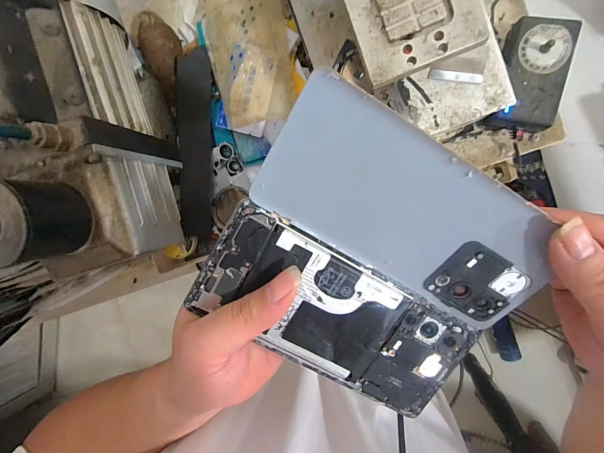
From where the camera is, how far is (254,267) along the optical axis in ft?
0.571

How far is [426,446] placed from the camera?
0.270m

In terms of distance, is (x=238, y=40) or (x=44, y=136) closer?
(x=44, y=136)

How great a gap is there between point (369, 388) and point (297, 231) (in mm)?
111

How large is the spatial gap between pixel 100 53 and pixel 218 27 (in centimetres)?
11.8

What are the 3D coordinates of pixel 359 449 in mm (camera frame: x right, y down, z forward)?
(44, 173, 244)

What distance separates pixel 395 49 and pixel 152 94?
0.916 feet

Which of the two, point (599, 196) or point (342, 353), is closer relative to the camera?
point (342, 353)

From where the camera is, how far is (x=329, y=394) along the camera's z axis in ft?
0.928

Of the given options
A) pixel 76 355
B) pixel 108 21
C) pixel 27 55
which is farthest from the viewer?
pixel 76 355

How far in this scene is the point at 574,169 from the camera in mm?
717

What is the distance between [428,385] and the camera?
0.197 meters

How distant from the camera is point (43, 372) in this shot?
1522 mm

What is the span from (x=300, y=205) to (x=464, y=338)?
0.131 metres

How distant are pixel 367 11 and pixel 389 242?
0.500 feet

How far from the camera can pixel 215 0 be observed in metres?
0.328

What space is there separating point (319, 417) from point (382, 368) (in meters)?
0.108

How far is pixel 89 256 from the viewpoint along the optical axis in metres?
0.243

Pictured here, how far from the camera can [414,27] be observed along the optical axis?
20.0 centimetres

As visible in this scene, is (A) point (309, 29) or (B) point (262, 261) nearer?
(B) point (262, 261)

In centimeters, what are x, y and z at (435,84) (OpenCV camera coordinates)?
(10.6, -11.2, 24.8)

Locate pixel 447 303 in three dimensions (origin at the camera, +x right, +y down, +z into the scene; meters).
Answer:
(0.086, 0.045, 0.186)

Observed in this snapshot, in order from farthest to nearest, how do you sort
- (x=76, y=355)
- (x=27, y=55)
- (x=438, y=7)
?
(x=76, y=355) → (x=27, y=55) → (x=438, y=7)
